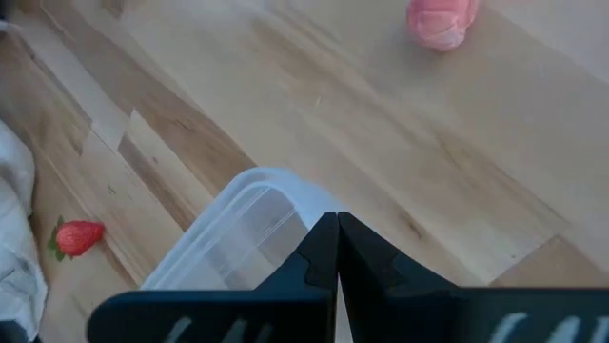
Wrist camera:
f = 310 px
Across and up/down, how far is the red strawberry from where the TCP is pointing?
a. left by 8.2 inches and down by 3.3 inches b. right by 8.2 inches and up by 3.3 inches c. right by 8.2 inches and down by 3.3 inches d. left by 8.2 inches and up by 3.3 inches

a

what depth is the red strawberry at
a. 20.1 inches b. 39.1 inches c. 10.3 inches

c

